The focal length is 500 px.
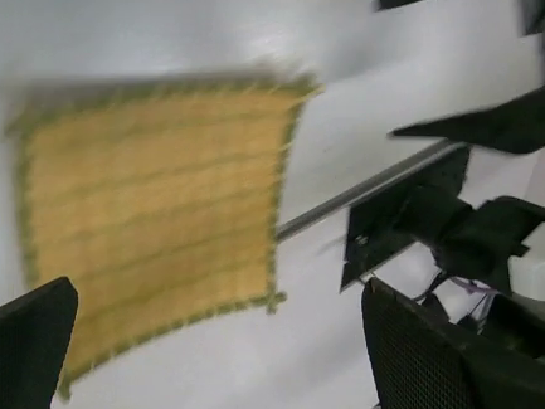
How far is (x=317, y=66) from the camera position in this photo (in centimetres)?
38.8

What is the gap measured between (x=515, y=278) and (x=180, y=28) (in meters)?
0.355

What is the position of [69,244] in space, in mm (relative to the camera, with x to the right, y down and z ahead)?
(-135, 27, 318)

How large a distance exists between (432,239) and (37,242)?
0.389 metres

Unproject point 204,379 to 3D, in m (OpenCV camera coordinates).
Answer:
(-0.069, 0.178, 0.490)

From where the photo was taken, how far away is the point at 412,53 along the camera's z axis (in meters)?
0.455

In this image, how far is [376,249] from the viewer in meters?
0.574

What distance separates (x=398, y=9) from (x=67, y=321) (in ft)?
1.227

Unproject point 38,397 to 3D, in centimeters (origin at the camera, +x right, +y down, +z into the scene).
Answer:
(-5.7, 4.7, 11.4)

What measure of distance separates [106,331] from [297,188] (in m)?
0.202

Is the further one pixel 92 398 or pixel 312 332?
pixel 312 332

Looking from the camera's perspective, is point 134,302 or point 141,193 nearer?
point 141,193

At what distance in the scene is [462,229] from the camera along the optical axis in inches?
19.50

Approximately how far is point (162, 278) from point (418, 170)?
1.010ft

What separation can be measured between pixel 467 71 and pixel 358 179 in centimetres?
16.3

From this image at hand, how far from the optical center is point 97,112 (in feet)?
0.940

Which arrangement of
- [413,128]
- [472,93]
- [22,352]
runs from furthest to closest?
[472,93] > [413,128] > [22,352]

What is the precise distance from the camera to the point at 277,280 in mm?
483

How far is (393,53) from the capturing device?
0.439 m

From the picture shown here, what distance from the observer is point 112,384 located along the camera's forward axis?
1.338 feet

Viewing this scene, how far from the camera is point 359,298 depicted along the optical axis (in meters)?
0.617

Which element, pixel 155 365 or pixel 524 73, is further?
pixel 524 73

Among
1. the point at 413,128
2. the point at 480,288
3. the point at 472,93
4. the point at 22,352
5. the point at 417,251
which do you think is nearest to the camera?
the point at 22,352
